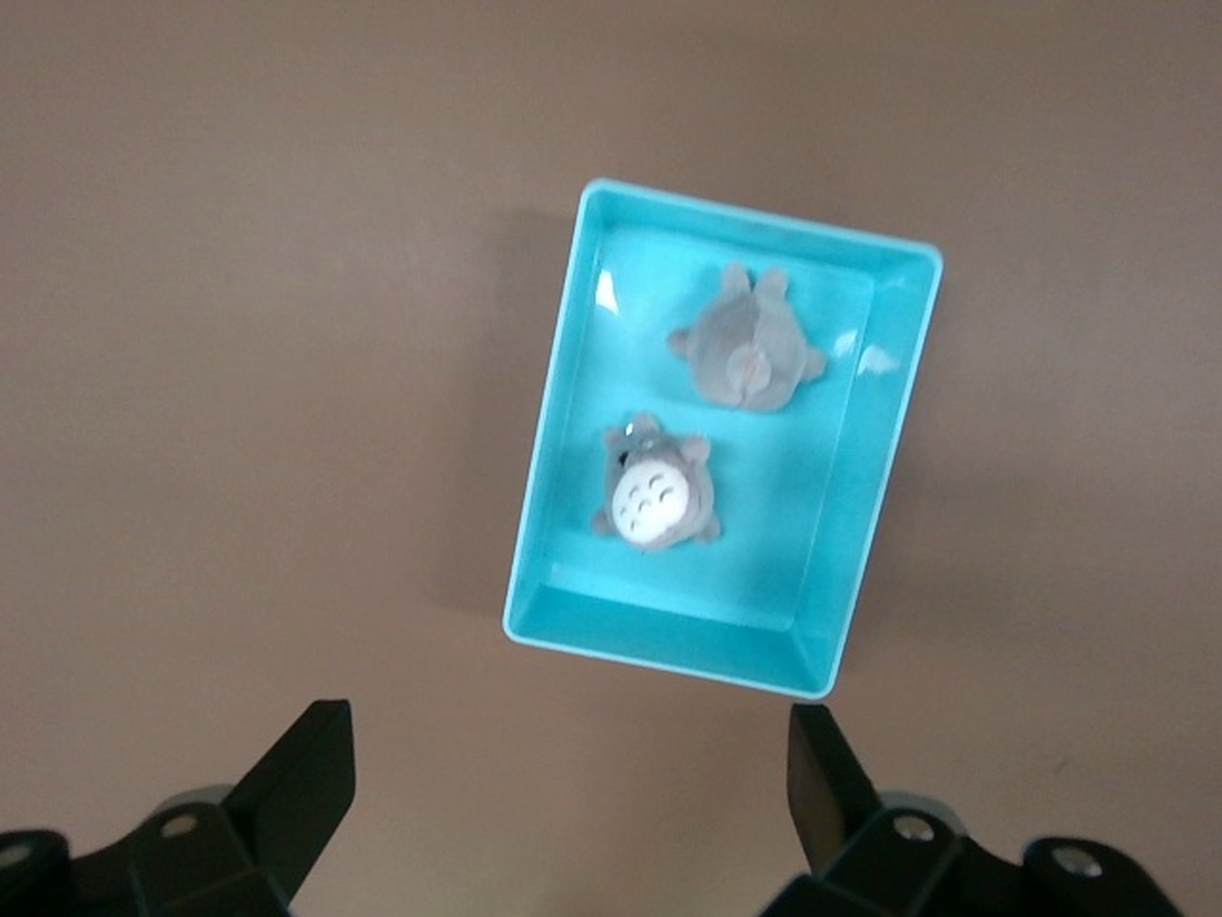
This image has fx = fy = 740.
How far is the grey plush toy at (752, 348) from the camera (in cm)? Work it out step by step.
Physical size ≈ 9.3 cm
Edges: (718, 296), (787, 402)
Size in pixels = sqrt((787 - 718)^2 + (402 - 296)^2) = 126 px
Depth = focal length * physical size / size in pixels = 740 * 9.3 / 126 = 54.6 cm
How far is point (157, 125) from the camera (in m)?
0.571
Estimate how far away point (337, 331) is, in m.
0.594
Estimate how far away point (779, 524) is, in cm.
61.4
